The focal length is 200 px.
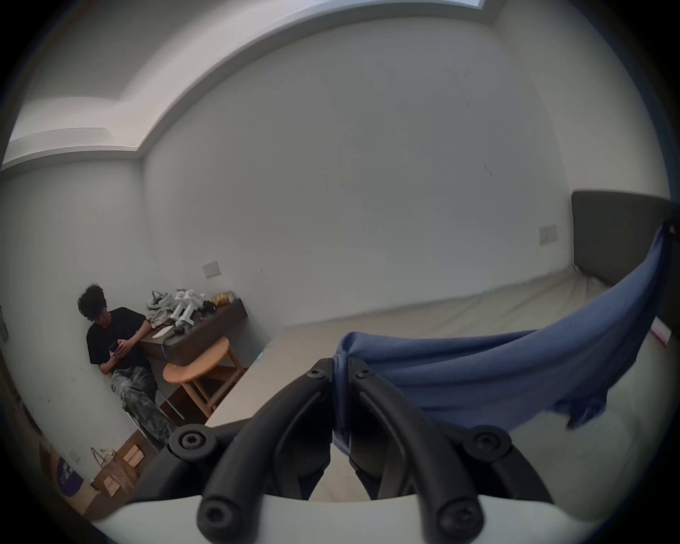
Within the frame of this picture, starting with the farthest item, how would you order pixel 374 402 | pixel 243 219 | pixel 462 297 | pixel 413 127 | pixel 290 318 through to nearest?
pixel 290 318 > pixel 243 219 > pixel 462 297 > pixel 413 127 > pixel 374 402

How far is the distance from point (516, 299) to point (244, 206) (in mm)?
1551

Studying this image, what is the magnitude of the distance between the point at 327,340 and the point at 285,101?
132.1 cm

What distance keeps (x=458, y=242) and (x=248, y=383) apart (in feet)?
3.909

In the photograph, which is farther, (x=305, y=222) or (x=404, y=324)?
(x=305, y=222)

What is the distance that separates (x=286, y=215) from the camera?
1.027 meters

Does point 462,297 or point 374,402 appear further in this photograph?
point 462,297

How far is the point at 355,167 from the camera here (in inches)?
35.00

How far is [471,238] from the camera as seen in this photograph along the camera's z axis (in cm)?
86.8

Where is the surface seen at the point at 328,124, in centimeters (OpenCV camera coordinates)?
(-6.3, -75.7, 84.5)

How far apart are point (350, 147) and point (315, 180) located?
242mm

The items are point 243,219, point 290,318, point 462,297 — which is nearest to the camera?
point 462,297

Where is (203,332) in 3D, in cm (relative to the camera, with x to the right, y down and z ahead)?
(-74.4, 32.4, 90.3)

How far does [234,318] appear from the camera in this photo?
44.97 inches

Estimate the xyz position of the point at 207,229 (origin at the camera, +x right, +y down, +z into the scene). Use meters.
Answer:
(-0.903, -0.297, 1.158)

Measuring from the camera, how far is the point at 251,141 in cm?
93.8

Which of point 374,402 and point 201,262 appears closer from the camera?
point 374,402

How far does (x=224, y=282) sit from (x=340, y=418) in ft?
4.652

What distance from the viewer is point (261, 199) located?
102.6cm

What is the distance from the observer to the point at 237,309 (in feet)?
3.868

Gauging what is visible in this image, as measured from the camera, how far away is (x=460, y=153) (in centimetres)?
75.9

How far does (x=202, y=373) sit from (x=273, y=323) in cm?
60.1

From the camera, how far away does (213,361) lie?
2.533 ft
